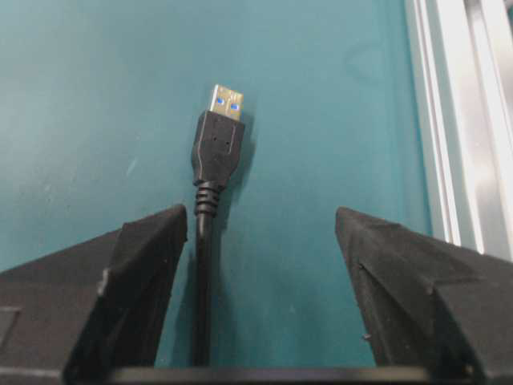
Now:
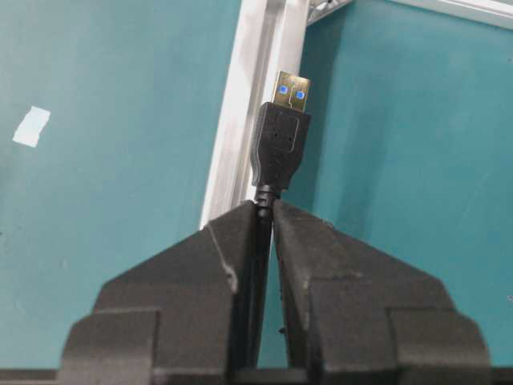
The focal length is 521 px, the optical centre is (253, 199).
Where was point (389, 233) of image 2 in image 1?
out of view
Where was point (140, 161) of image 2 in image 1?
[349, 179]
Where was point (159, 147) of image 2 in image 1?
[365, 163]
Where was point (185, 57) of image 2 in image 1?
[366, 70]
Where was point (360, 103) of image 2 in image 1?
out of view
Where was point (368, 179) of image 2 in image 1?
out of view
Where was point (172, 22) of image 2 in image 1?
[344, 39]
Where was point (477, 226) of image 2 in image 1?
out of view
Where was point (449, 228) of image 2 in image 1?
out of view
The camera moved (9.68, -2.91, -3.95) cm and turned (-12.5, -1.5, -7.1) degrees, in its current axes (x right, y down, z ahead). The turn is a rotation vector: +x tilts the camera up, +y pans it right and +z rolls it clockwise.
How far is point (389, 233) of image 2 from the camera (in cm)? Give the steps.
Match in image 1: out of view, so can't triangulate
Estimated depth: about 24.5 cm
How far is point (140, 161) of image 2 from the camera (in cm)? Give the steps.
Match in image 1: (349, 179)
Lens distortion: small
Corrected for the turn = (349, 179) rotated by (12.5, 1.5, 7.1) degrees = (375, 76)
Parallax in x = 375 - 140 = 235 px
Pixels from centre = 375 - 253 = 122 px
Depth = (focal length * move right - pixels from centre * move ahead) / parallax = (521 * 9.68 - 122 * (-3.95)) / 235 = (5043.28 - (-481.9)) / 235 = 5525.18 / 235 = 23.5 cm
